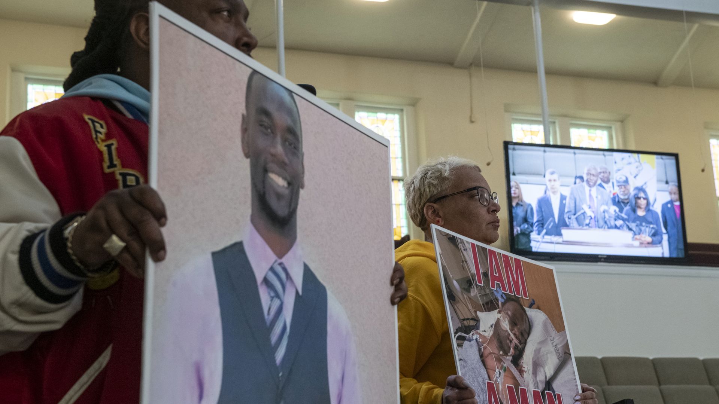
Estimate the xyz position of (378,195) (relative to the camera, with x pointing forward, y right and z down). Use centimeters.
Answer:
(137, 3, -1)

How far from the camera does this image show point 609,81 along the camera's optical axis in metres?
9.48

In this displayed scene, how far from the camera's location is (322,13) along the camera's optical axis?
7855mm

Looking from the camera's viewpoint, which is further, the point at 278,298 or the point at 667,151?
the point at 667,151

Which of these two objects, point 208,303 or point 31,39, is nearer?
point 208,303

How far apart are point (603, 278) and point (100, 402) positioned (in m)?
4.97

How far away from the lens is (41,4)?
7348 mm

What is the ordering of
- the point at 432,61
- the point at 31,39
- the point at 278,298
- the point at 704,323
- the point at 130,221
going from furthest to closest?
the point at 432,61
the point at 31,39
the point at 704,323
the point at 278,298
the point at 130,221

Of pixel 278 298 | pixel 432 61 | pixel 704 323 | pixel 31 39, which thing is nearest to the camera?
pixel 278 298

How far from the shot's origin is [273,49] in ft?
27.3

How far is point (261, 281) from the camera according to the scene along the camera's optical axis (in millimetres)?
1024

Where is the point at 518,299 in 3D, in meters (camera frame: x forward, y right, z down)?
(1.98, 0.42, 0.25)

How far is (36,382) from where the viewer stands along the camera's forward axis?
0.99 meters

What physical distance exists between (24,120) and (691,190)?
9320 mm

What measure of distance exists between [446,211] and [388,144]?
3.38 feet

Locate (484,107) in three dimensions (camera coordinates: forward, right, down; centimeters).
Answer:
(894, 147, -111)

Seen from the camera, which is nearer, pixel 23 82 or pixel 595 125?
pixel 23 82

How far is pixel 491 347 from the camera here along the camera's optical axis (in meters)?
1.76

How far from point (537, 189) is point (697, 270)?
189cm

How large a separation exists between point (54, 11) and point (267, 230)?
7243mm

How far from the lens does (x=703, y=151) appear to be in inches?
370

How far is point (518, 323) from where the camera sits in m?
1.90

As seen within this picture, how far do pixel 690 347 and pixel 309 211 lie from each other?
4.92 meters
